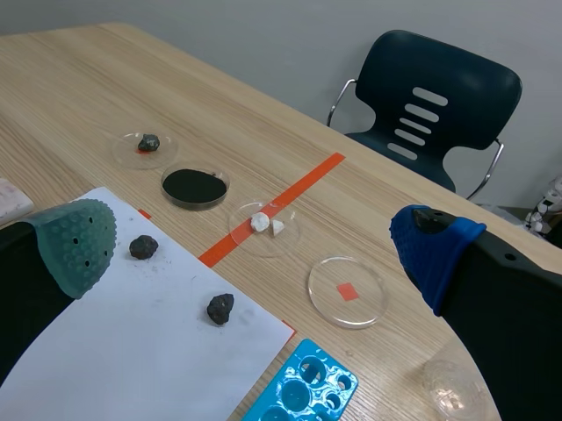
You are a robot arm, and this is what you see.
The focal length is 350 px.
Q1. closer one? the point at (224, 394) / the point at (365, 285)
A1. the point at (224, 394)

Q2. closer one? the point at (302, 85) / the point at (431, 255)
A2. the point at (431, 255)

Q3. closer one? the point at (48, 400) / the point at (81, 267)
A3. the point at (81, 267)

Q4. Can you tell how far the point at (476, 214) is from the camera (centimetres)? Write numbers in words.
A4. fifty-four centimetres

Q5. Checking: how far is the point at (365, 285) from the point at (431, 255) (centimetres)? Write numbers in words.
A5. thirty-two centimetres

